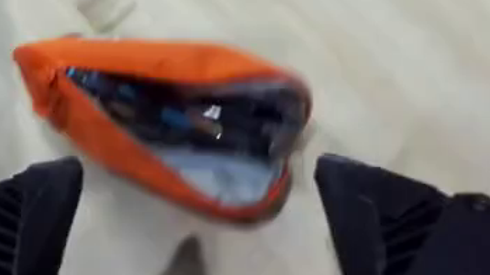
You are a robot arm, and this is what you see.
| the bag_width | 10.4 centimetres. |
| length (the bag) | 22.0 centimetres. |
